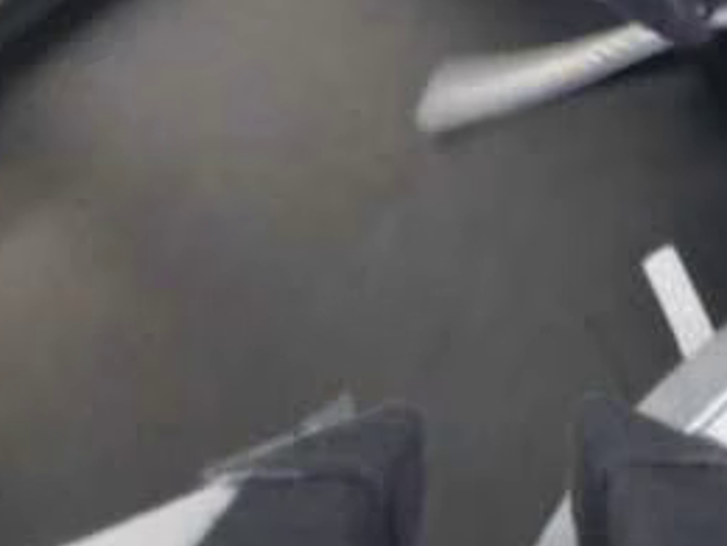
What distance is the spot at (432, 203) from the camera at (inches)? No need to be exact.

approximately 21 inches

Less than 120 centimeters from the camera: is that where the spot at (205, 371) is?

yes

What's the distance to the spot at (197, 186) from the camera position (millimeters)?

approximately 632 millimeters

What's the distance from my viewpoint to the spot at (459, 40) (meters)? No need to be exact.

approximately 0.59 meters

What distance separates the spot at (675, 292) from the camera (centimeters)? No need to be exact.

approximately 46 centimeters

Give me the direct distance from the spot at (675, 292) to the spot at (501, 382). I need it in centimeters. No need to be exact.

approximately 5 centimeters

